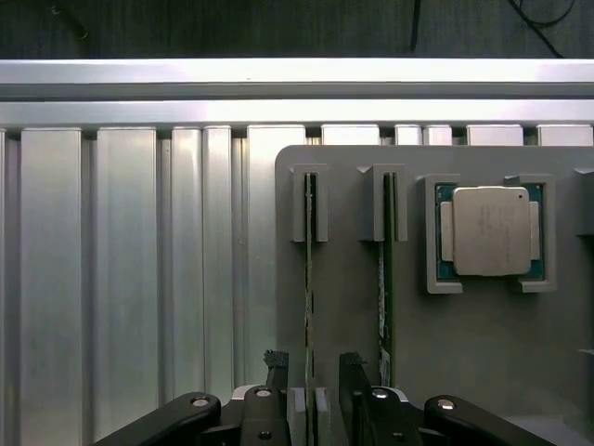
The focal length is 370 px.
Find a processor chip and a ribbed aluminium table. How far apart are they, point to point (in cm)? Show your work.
Processor chip: at (491, 231), depth ≈ 17.5 cm
Ribbed aluminium table: at (112, 279), depth ≈ 19.0 cm
Difference in the image plane ≈ 19.2 cm
Depth difference = 19.0 - 17.5 = 1.5 cm
Straight-line distance = √(difference in the image plane² + depth difference²) = √(19.2² + 1.5²) = 19.3 cm
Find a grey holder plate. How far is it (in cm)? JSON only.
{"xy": [353, 306], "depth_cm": 18.5}
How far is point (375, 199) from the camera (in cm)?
16.6
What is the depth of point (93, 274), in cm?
19.2
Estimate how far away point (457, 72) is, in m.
0.20
